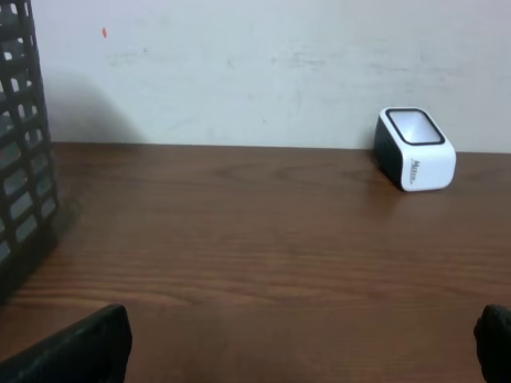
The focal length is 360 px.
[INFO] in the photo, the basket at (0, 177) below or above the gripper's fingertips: above
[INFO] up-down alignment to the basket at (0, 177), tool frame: 0.026 metres down
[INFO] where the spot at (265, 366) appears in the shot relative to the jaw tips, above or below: below
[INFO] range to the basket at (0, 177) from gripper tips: 0.275 metres
